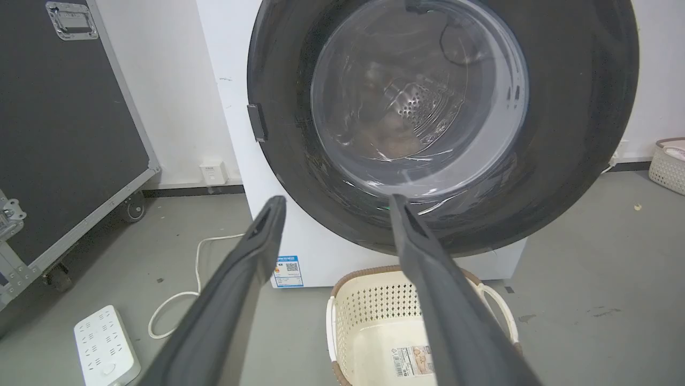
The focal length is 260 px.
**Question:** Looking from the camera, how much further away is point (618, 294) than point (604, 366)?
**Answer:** roughly 12.9cm

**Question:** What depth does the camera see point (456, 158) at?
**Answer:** roughly 49.0cm

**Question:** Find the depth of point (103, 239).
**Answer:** roughly 97.5cm

